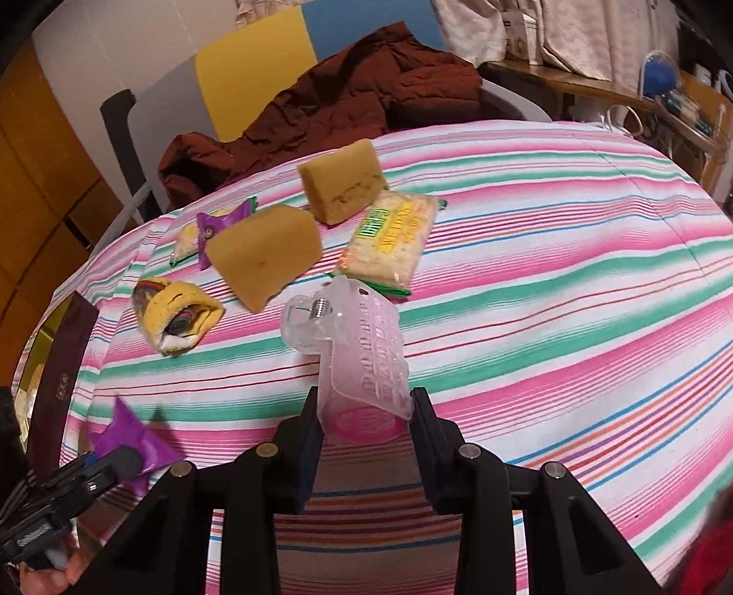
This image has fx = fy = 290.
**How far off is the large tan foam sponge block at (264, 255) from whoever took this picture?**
19.6 cm.

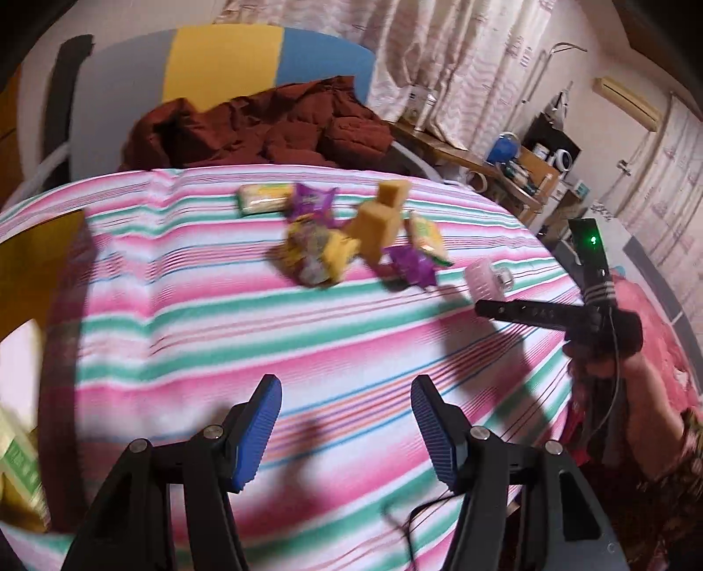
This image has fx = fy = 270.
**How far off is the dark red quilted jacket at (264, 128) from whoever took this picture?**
71.7 cm.

